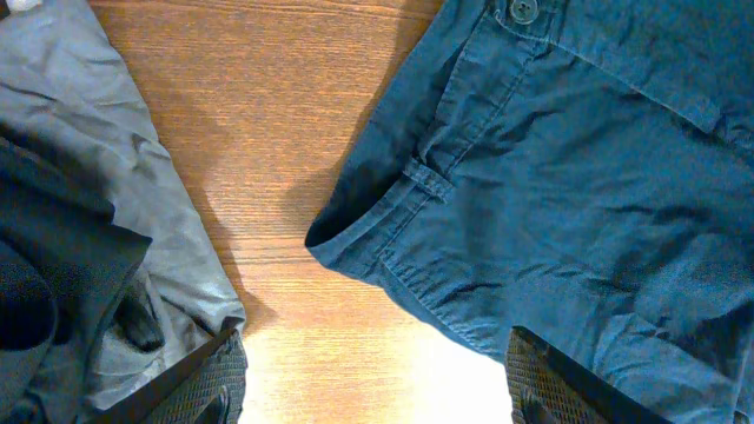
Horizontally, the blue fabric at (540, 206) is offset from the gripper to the right.
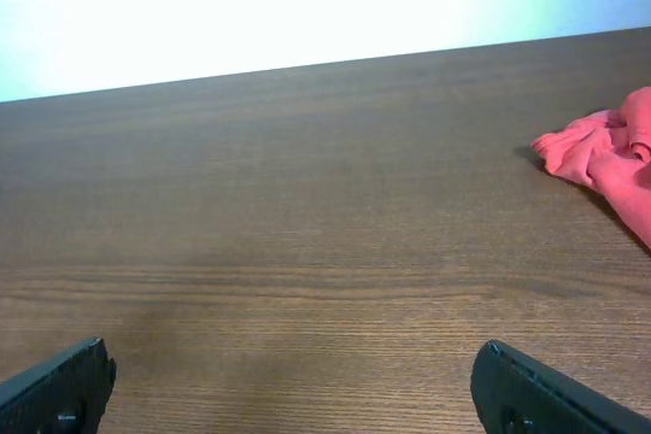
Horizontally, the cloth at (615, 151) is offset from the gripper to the right.
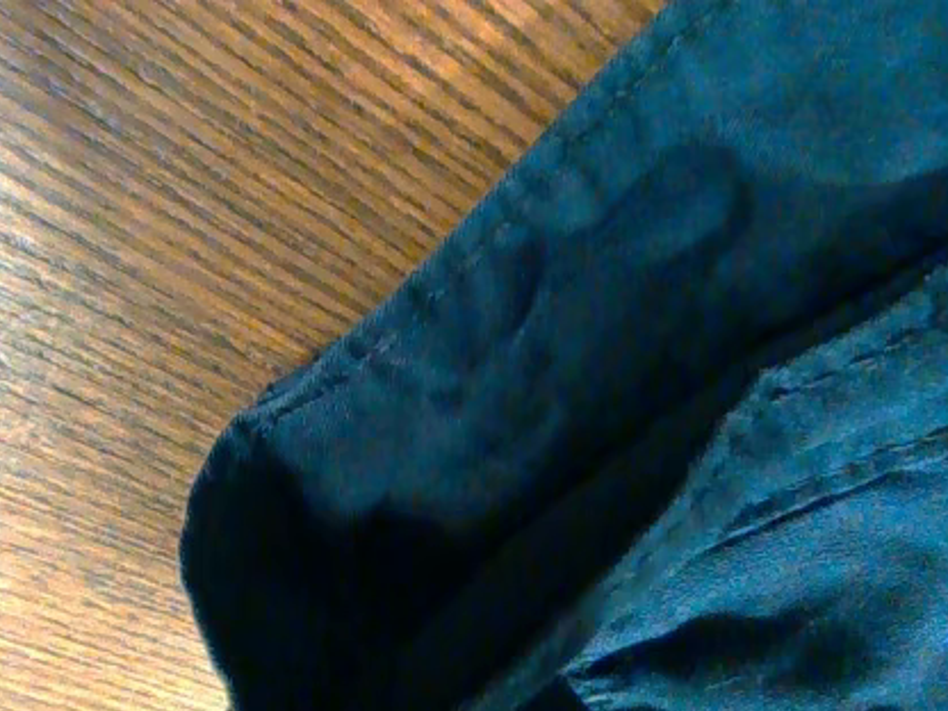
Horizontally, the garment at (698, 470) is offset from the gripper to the right.
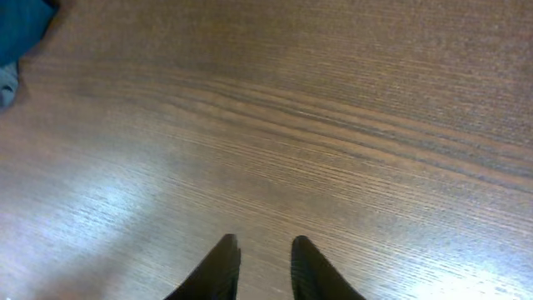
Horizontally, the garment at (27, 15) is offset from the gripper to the left.
